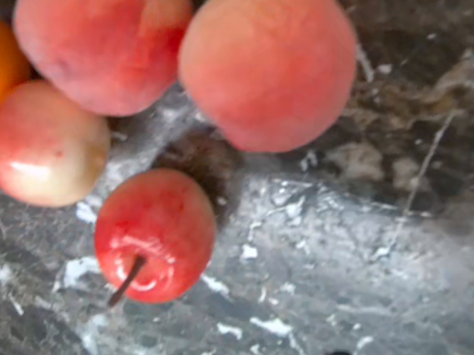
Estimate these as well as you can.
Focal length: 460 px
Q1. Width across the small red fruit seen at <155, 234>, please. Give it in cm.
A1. 3 cm.

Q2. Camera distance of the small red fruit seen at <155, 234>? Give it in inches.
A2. 5 in.

